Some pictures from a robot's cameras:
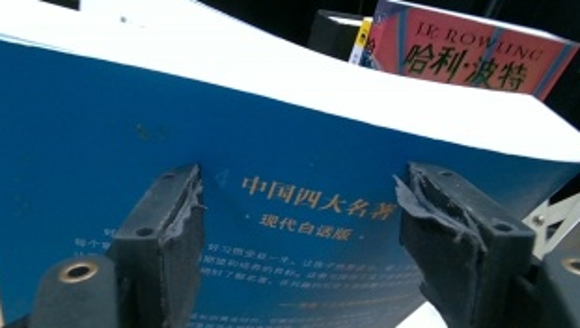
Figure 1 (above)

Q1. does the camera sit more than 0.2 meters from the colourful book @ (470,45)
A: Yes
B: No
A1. A

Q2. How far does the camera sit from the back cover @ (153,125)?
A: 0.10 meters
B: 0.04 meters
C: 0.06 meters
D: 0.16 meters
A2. A

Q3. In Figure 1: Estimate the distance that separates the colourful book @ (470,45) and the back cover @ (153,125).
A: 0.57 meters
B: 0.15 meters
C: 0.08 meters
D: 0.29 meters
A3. D

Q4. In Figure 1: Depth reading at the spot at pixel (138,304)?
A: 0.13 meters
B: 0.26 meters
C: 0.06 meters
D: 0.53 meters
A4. C

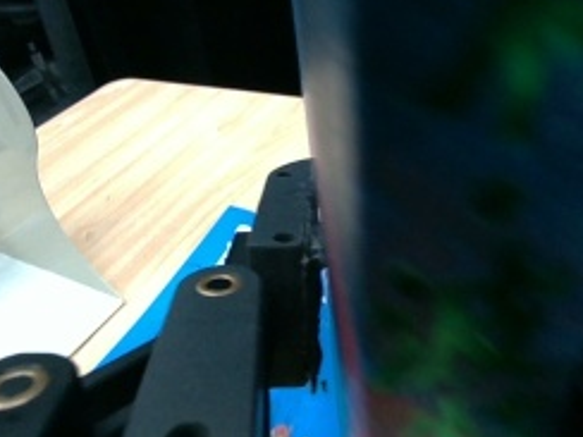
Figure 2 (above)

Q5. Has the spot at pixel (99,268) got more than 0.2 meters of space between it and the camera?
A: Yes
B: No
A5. A

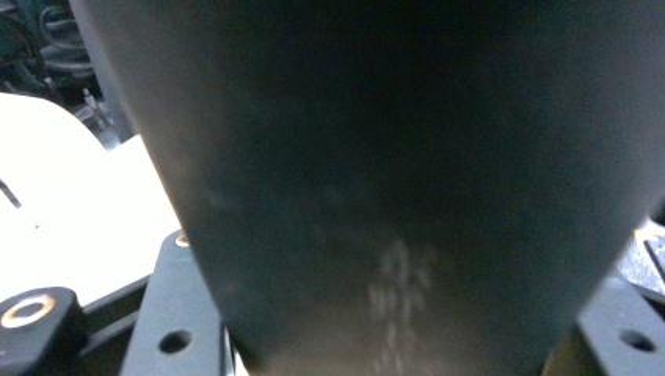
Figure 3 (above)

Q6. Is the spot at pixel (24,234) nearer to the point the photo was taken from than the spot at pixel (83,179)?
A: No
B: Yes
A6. A

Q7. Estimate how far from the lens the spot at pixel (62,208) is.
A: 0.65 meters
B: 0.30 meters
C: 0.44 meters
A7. B

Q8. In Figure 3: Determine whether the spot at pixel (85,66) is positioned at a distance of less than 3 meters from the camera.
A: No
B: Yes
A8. B

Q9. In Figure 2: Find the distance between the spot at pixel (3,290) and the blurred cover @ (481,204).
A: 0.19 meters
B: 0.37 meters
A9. B

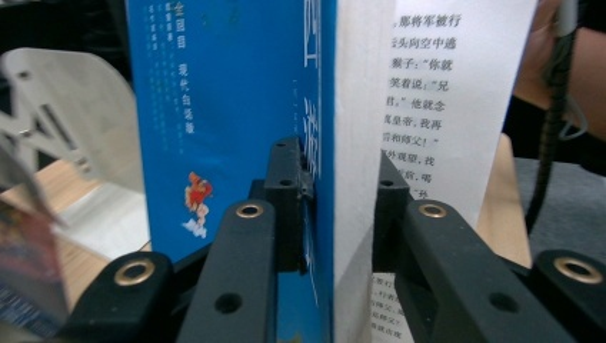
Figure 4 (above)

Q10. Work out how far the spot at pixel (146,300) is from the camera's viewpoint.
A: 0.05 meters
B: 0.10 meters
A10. A

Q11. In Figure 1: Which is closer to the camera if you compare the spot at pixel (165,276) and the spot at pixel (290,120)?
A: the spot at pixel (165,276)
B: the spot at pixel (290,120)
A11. A

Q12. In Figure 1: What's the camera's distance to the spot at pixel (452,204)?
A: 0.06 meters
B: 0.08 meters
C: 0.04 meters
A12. B

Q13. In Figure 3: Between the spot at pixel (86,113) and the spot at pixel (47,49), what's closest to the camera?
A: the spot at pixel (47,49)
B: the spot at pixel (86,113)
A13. A

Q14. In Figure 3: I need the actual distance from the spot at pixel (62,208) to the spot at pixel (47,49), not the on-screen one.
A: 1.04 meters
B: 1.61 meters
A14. B

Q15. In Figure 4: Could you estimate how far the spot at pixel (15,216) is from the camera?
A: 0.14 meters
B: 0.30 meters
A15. B

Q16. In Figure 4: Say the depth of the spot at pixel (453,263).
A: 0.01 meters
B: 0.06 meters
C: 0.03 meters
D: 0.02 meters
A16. B

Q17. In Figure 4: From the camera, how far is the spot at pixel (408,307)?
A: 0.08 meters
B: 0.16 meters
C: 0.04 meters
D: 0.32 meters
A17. A

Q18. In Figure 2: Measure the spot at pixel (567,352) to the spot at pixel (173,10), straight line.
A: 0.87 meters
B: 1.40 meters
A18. B

